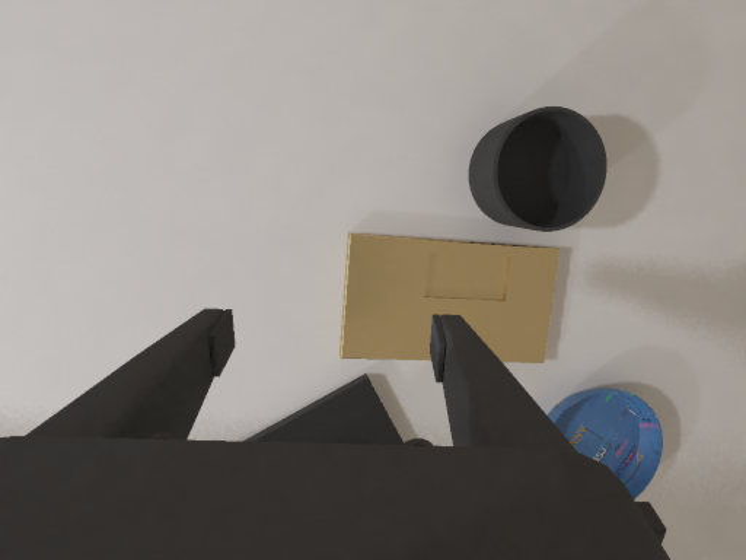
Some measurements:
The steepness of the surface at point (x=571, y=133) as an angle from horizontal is 89 degrees.
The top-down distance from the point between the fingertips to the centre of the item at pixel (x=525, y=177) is 12.5 cm.
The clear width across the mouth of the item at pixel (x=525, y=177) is 5.5 cm.
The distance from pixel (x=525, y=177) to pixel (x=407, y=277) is 8.4 cm.
